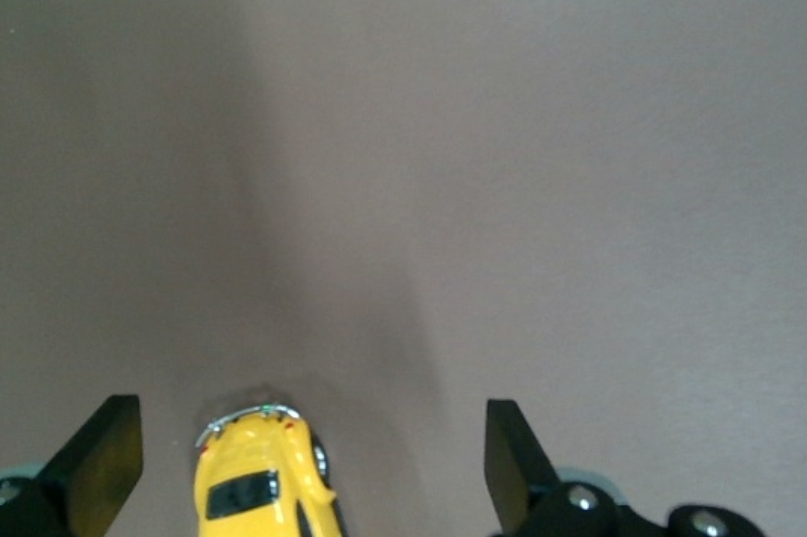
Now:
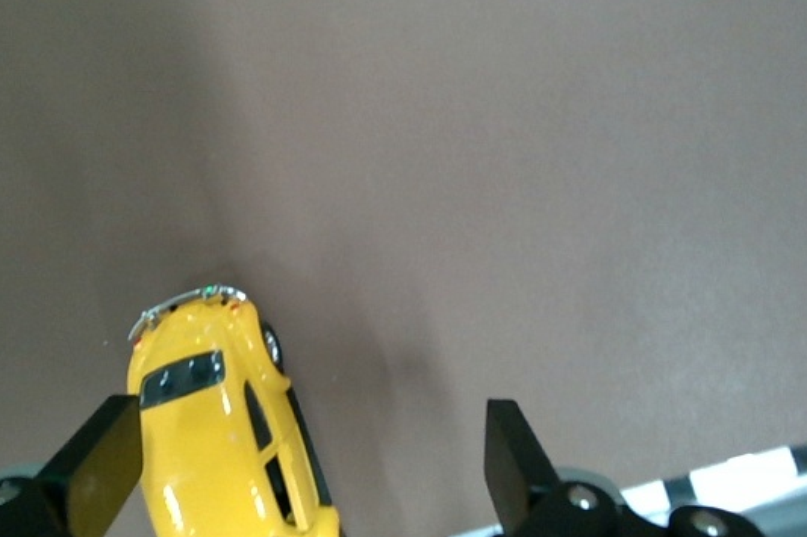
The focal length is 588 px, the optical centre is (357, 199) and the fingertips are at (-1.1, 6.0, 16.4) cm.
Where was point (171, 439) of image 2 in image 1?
out of view
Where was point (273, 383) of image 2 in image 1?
[320, 496]
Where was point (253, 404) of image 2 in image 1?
[303, 520]
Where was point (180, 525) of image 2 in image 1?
out of view
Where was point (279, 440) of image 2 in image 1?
out of view
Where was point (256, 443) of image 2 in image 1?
out of view
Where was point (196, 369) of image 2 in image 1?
[254, 487]
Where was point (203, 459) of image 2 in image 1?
out of view
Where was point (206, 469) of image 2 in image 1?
out of view
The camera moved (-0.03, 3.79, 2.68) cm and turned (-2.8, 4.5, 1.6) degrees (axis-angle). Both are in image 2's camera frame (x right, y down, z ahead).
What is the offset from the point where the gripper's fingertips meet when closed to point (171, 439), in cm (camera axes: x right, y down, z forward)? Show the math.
Same point in image 1: out of view, so can't triangulate
Estimated depth ≈ 16.0 cm
Right of the camera = (x - centre x) * depth / focal length = (171 - 357) * 16.0 / 588 = -5.1 cm
Down from the camera = (y - centre y) * depth / focal length = (439 - 199) * 16.0 / 588 = 6.5 cm
Offset = (right, down, depth) - fingertips = (-5.1, 6.5, 16.0) - (-1.1, 6.0, 16.4) = (-4.0, 0.5, -0.4) cm
Between the fingers? maybe
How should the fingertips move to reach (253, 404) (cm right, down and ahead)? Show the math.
Same point in image 1: (303, 520)
Lens distortion: small
Corrected for the turn = (303, 520) rotated by (2.8, -4.5, -1.6) degrees = (266, 488)
Disparity in y = 488 - 404 = 84 px
Pixels from centre = 488 - 199 = 289 px
Depth = (focal length * move down - pixels from centre * move ahead) / disparity = (588 * 3.79 - 289 * 2.68) / 84 = (2228.52 - 774.52) / 84 = 1454 / 84 = 17.3 cm
Right of the camera = (x - centre x) * depth / focal length = (253 - 357) * 17.3 / 588 = -3.1 cm
Down from the camera = (y - centre y) * depth / focal length = (404 - 199) * 17.3 / 588 = 6.0 cm
Offset = (right, down, depth) - fingertips = (-3.1, 6.0, 17.3) - (-1.1, 6.0, 16.4) = (-2.0, 0.0, 0.9) cm
Between the fingers? maybe
